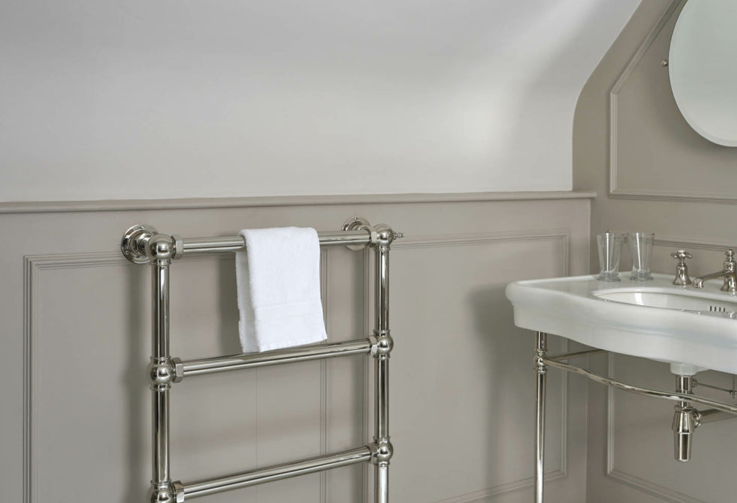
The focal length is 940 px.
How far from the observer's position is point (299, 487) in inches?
98.4

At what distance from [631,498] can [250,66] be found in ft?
5.68

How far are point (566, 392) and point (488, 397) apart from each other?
0.31 m

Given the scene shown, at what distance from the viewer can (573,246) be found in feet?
9.78

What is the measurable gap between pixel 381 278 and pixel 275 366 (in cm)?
36

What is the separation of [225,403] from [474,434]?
0.83m

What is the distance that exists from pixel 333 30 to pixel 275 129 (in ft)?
0.97

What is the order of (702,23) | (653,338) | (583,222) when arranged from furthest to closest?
1. (583,222)
2. (702,23)
3. (653,338)

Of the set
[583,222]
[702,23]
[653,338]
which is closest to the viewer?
[653,338]

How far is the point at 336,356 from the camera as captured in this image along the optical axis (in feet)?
7.94

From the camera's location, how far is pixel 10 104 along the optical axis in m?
2.11

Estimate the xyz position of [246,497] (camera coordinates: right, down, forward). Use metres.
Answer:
(-0.31, 0.63, 2.42)

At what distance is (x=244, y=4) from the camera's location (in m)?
2.22

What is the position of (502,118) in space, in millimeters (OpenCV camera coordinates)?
(407, -406, 2869)

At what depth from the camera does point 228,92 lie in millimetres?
2377

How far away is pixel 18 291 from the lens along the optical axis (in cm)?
211

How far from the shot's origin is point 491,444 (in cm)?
285

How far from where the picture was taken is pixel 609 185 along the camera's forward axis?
9.55 ft

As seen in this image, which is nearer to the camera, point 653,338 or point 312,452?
point 653,338

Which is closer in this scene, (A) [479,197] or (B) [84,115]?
(B) [84,115]

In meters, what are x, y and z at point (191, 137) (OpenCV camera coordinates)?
(-0.43, -0.27, 2.35)

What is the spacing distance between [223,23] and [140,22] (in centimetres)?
19

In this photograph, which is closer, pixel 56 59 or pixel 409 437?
pixel 56 59
